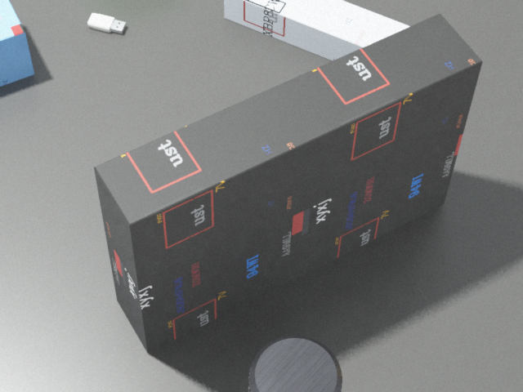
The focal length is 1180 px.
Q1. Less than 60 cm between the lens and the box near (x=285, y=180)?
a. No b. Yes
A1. a

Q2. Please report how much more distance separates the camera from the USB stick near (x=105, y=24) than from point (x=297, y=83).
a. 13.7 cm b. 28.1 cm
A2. b

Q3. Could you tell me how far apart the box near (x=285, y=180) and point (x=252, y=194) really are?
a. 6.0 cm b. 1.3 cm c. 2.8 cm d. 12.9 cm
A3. c

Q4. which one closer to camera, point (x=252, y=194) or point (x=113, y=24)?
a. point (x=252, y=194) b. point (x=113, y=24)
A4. a

